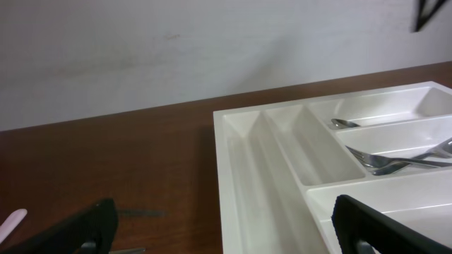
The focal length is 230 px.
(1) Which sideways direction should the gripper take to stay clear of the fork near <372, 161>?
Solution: Left.
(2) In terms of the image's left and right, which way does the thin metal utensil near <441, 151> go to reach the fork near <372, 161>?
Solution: Left.
